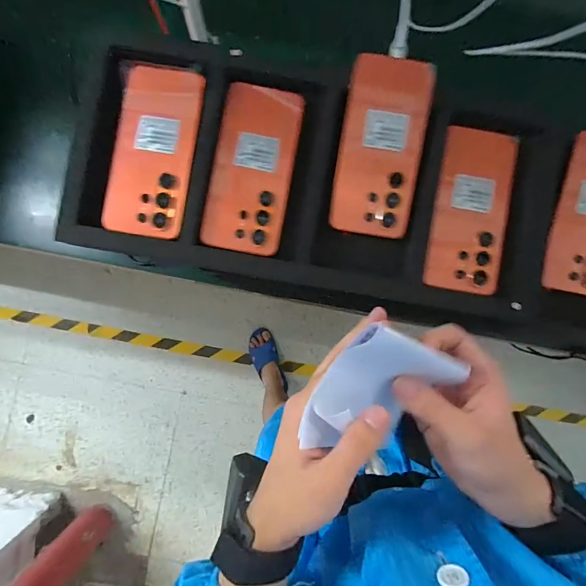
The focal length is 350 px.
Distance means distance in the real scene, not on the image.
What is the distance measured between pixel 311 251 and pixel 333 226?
0.04 meters

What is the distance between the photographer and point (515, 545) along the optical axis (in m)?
0.25

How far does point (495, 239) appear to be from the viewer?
0.37 meters

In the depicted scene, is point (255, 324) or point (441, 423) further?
point (255, 324)

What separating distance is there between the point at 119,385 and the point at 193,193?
1237mm

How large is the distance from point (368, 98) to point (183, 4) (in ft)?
0.99

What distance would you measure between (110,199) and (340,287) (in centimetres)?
25.2

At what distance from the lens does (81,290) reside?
1378mm

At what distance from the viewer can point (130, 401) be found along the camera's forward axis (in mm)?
1357

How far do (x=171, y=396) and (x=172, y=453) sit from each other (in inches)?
8.33

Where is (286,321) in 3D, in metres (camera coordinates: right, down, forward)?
(-0.028, 0.115, 1.432)

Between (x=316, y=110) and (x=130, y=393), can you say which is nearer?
(x=316, y=110)

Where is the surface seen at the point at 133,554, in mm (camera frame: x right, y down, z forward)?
(-575, 944, 1281)

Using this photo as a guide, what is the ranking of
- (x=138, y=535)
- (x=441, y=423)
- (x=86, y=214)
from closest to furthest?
(x=441, y=423), (x=86, y=214), (x=138, y=535)

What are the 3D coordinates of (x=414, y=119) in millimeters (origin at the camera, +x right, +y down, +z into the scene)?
(121, -172, 352)

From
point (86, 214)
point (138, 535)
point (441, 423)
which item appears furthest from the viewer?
point (138, 535)

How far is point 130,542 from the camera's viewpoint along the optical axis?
1.29 metres

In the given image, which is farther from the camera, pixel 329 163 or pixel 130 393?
pixel 130 393

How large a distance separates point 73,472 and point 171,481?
1.175 ft

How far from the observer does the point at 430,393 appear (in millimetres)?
250

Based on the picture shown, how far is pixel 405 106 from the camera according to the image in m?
0.35

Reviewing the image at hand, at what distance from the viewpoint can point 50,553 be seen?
3.335ft

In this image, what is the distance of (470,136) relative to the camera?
0.37 metres
